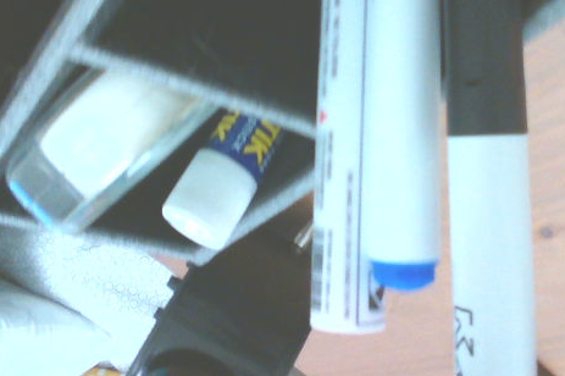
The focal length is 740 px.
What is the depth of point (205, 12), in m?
0.16
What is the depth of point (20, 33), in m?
0.23
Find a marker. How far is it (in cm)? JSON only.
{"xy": [489, 182], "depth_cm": 12.3}
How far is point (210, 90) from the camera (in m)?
0.15
